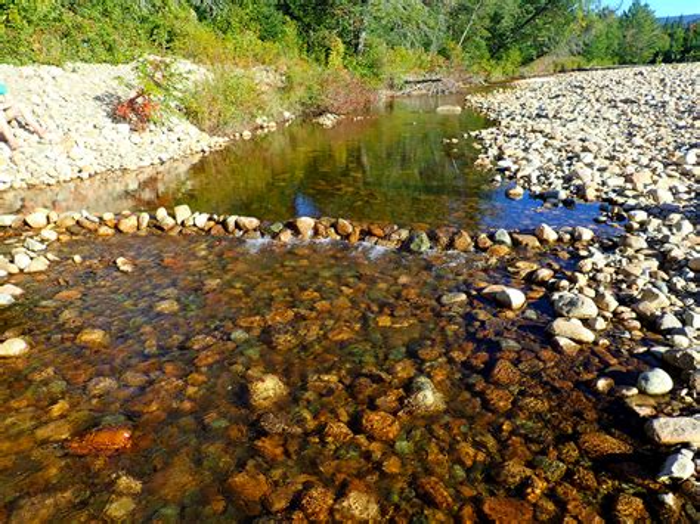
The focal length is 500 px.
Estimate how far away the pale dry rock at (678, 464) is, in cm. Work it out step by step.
Opposite edges: (658, 473), (695, 473)
Physical size: about 23.0 cm
Apparent size = 695 - 658 = 37 px
Distance from the camera = focal length * physical size / apparent size = 500 * 23.0 / 37 = 310.8 cm
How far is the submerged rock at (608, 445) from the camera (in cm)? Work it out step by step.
Opposite edges: (579, 446), (631, 447)
Physical size: about 35.7 cm
Apparent size = sqrt((631 - 579)^2 + (447 - 446)^2) = 52 px
Distance from the camera = focal length * physical size / apparent size = 500 * 35.7 / 52 = 343.3 cm
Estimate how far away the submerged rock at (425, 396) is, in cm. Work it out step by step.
Opposite edges: (405, 402), (445, 402)
Physical size: about 31.2 cm
Apparent size = 445 - 405 = 40 px
Distance from the camera = focal length * physical size / apparent size = 500 * 31.2 / 40 = 390.0 cm
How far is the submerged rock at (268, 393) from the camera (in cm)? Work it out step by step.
Opposite edges: (248, 391), (288, 391)
Physical size: about 32.1 cm
Apparent size = 288 - 248 = 40 px
Distance from the camera = focal length * physical size / apparent size = 500 * 32.1 / 40 = 401.2 cm
